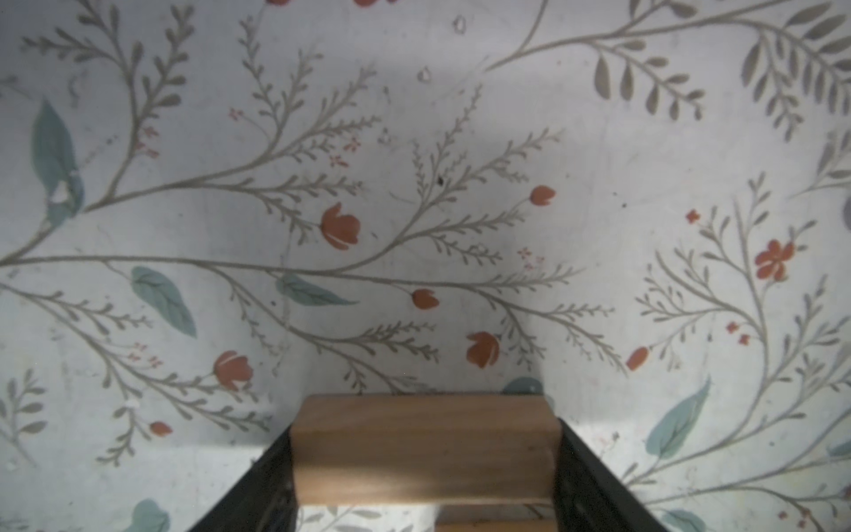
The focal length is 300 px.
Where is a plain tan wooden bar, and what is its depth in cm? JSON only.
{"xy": [379, 449], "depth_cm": 8.3}
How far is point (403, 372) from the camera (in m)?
0.095
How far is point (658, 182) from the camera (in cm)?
8.8
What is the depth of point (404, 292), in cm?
9.0
